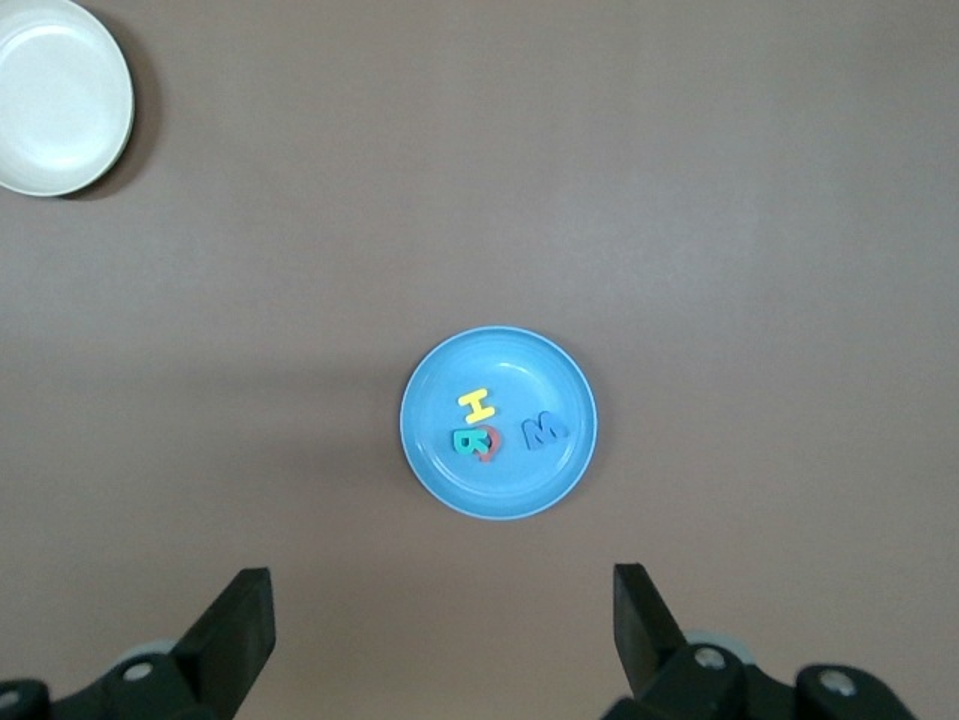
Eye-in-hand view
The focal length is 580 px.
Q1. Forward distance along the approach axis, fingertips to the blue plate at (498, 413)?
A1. 431 mm.

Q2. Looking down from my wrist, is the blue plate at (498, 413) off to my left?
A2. No.

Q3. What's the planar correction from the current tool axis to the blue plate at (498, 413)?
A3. Right by 31 mm; down by 43 mm.

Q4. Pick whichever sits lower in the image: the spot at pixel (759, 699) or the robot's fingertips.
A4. The spot at pixel (759, 699).

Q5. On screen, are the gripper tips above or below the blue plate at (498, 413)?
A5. Below.

